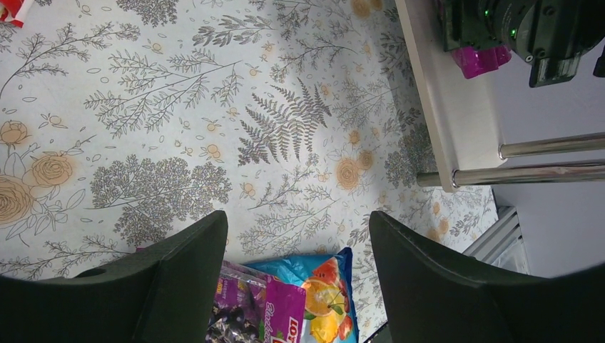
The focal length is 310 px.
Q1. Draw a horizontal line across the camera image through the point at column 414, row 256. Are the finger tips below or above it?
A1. The finger tips appear above the point at column 414, row 256 in the camera image.

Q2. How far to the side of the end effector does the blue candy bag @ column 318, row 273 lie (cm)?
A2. Roughly 2.0 cm right for the blue candy bag @ column 318, row 273.

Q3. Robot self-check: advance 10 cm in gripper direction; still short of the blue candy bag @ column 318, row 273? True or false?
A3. false

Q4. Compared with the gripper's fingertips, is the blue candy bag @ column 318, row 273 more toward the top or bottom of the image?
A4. The blue candy bag @ column 318, row 273 is closer to the bottom edge than the gripper's fingertips.

